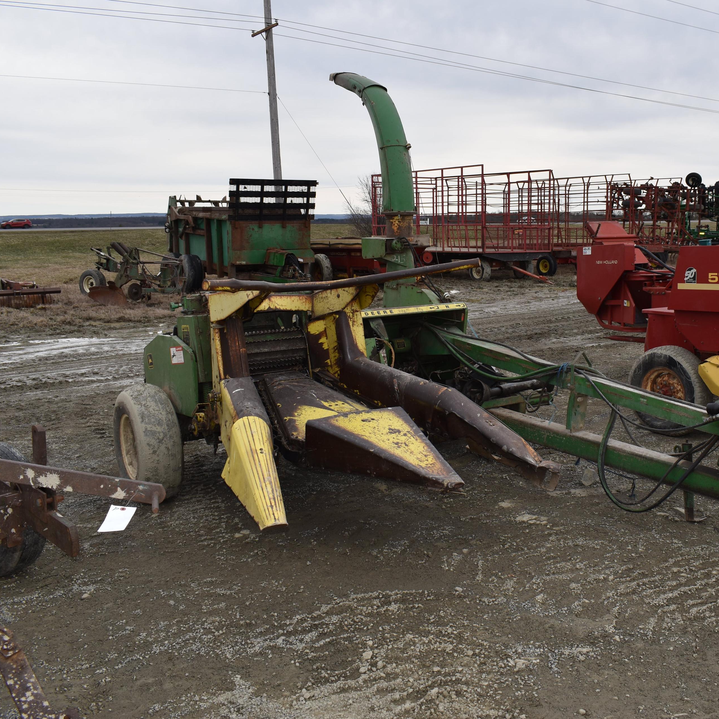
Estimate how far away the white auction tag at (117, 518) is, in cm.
293.9
